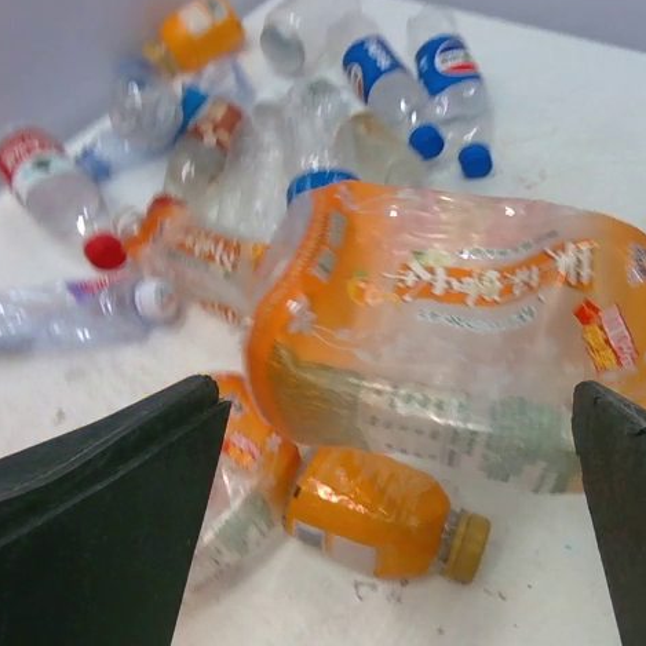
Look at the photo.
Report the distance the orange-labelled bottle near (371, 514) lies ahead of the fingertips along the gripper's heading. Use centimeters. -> 4.7 cm in the pointing direction.
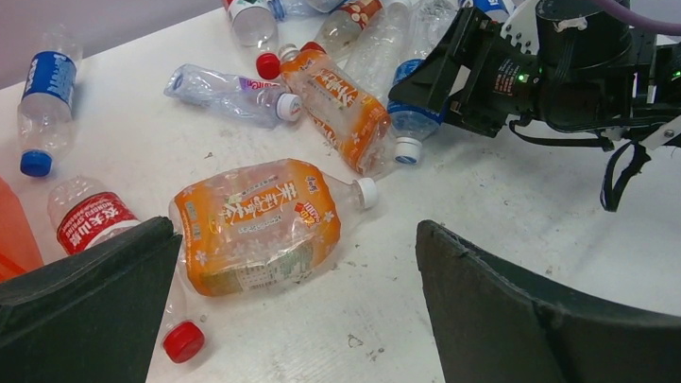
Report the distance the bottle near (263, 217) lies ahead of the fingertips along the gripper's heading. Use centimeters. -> 12.7 cm in the pointing direction.
